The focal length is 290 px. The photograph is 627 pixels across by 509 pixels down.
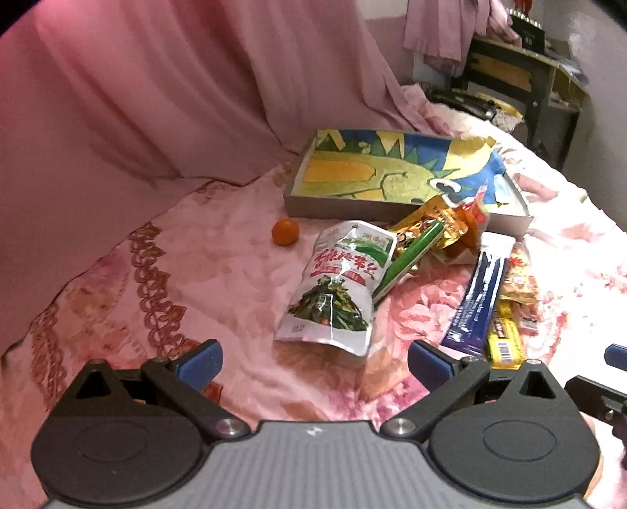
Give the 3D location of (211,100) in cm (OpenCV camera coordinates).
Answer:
(-18.7, -30.8, 43.1)

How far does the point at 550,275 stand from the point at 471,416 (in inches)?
16.12

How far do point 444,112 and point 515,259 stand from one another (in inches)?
17.06

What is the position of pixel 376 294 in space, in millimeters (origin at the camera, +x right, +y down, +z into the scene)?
(63, 22, 297)

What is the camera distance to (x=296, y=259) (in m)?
0.344

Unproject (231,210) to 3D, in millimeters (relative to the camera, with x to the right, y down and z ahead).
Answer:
(-119, -89, 396)

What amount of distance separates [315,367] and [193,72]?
1.602 ft

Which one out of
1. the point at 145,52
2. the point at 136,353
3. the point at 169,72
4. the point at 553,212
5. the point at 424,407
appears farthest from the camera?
the point at 553,212

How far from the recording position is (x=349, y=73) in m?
0.514

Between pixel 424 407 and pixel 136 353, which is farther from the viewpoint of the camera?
pixel 136 353

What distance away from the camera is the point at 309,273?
0.303 meters

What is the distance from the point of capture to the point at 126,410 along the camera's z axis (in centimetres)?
5.8

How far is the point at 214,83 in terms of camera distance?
413 millimetres

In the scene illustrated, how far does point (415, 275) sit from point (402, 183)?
190mm

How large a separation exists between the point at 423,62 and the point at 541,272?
30.51 inches

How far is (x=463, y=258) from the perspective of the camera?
0.334 metres

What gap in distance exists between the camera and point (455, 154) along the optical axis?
1.654 feet

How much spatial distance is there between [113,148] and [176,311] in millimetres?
331

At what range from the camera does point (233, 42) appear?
0.371 meters

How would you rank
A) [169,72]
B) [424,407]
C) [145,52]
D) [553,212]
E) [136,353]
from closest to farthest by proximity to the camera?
[424,407]
[136,353]
[145,52]
[169,72]
[553,212]

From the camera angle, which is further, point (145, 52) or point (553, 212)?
point (553, 212)

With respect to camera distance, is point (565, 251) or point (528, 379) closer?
point (528, 379)

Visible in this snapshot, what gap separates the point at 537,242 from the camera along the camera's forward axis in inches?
14.77
